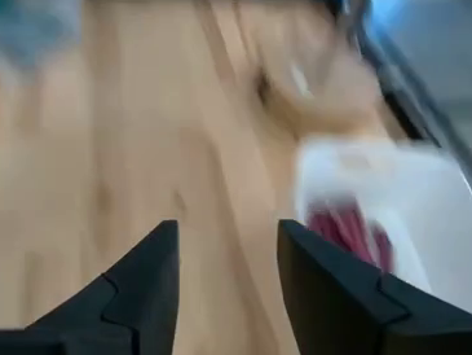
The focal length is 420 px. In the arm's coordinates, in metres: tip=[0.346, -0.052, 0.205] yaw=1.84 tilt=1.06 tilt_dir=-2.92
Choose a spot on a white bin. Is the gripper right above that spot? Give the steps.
White bin: at (405, 182)
Spot straight below the gripper: below the picture
Gap right in the picture ~ 0.193 m
Gap up in the picture ~ 0.181 m
Picture right, in the arm's axes = (cos(yaw), sin(yaw)) = (cos(1.84), sin(1.84)) = (-0.266, 0.964)
Picture up, in the arm's axes = (-sin(yaw), cos(yaw)) = (-0.964, -0.266)
Move = gap right * picture right + gap up * picture up = 0.193 * (-0.266, 0.964) + 0.181 * (-0.964, -0.266) = (-0.226, 0.138) m
New position = tip + move = (0.346, -0.052) + (-0.226, 0.138) = (0.120, 0.086) m
Length of the move = sqrt((-0.226)**2 + 0.138**2) = 0.265 m
Lined up (within 0.02 m)? 0.265 >= 0.02, so no
